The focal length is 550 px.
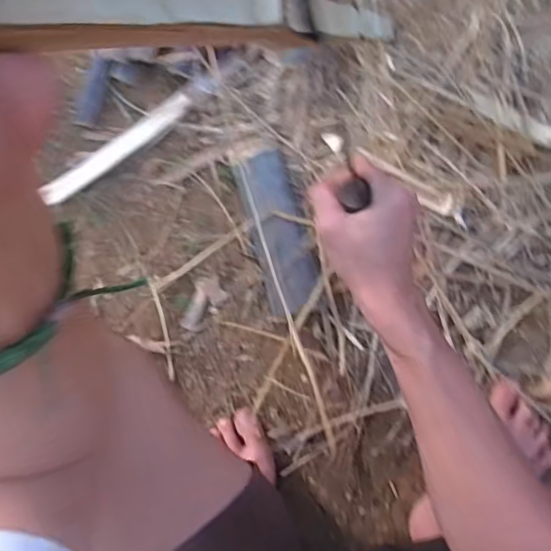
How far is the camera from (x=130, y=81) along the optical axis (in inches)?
31.39

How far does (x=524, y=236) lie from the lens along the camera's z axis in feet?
2.33

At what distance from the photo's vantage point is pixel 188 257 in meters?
0.77

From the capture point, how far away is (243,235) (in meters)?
0.76

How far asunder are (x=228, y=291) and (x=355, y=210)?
1.197 ft

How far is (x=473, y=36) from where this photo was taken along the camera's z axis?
2.451 ft

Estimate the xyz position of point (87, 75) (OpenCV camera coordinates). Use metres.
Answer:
(-0.277, -0.296, 0.791)

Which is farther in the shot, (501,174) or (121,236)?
(121,236)

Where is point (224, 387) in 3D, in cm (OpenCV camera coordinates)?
(-6.8, 14.7, 75.8)

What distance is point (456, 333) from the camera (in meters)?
0.73

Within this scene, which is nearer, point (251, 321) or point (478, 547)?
point (478, 547)

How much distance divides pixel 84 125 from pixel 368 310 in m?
0.56

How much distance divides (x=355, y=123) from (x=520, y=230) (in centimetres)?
26.4

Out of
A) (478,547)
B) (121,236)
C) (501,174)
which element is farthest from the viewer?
(121,236)

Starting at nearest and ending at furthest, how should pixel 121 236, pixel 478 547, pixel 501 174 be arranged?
pixel 478 547 < pixel 501 174 < pixel 121 236

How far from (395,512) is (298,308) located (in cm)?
28.0

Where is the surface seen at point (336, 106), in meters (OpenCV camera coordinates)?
(0.087, -0.244, 0.774)

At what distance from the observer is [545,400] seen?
0.71m

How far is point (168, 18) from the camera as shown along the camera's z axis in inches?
6.73

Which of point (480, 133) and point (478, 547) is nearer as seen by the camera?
point (478, 547)

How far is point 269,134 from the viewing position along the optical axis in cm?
77.2

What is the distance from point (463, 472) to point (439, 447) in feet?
0.08

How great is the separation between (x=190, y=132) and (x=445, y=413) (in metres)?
0.55
